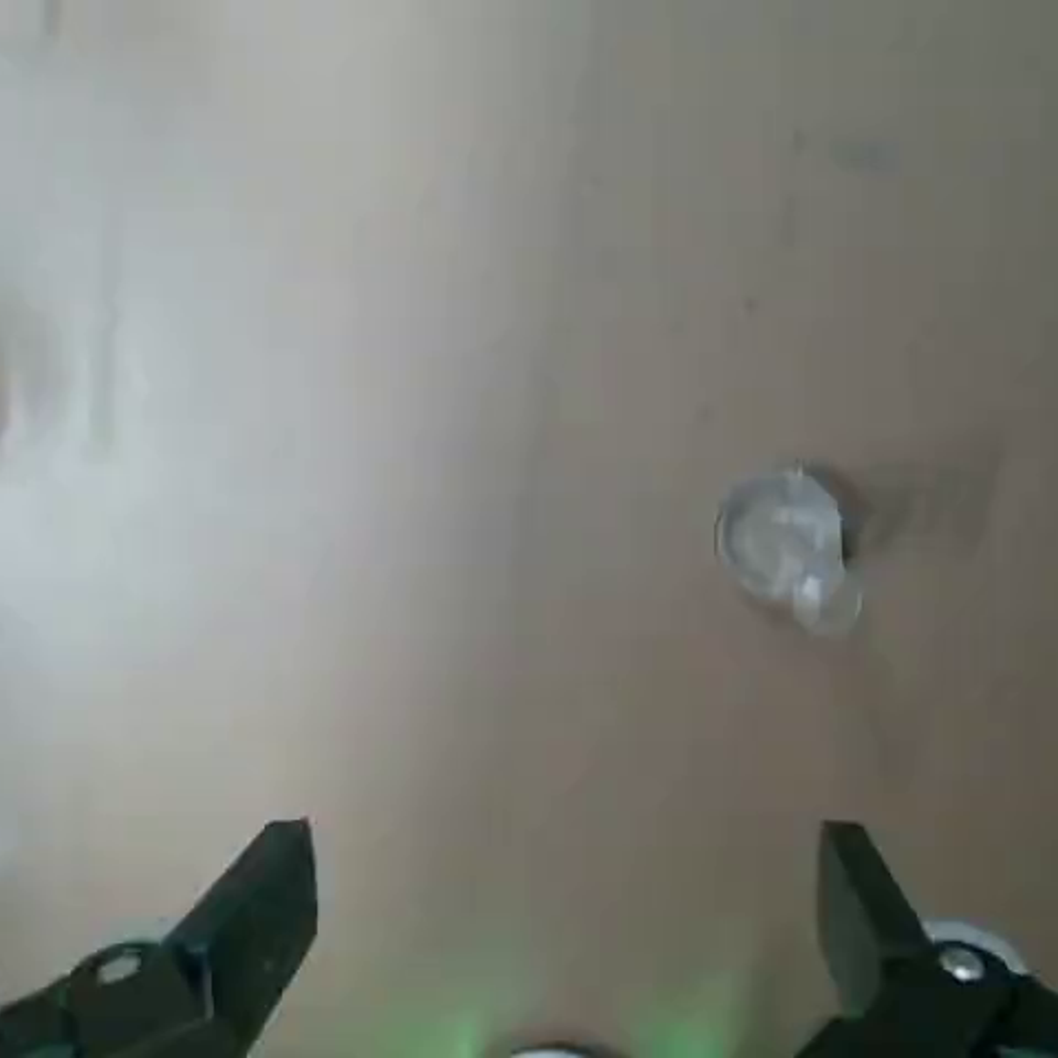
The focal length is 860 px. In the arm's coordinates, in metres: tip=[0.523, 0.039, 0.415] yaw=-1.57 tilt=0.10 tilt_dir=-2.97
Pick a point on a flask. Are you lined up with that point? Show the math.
Flask: pixel (785, 538)
Going straight down, the gripper lands at: (598, 479)
Gap right in the picture ~ 0.124 m
Gap up in the picture ~ -0.041 m
Picture right, in the arm's axes = (cos(yaw), sin(yaw)) = (cos(-1.57), sin(-1.57)) = (0.001, -1.000)
Picture up, in the arm's axes = (-sin(yaw), cos(yaw)) = (1.000, 0.001)
Move = gap right * picture right + gap up * picture up = 0.124 * (0.001, -1.000) + (-0.041) * (1.000, 0.001) = (-0.041, -0.124) m
Goal = tip + move = (0.523, 0.039) + (-0.041, -0.124) = (0.482, -0.085) m
Distance to move = sqrt((-0.041)**2 + (-0.124)**2) = 0.131 m
Lined up (within 0.02 m)? 0.131 >= 0.02, so no
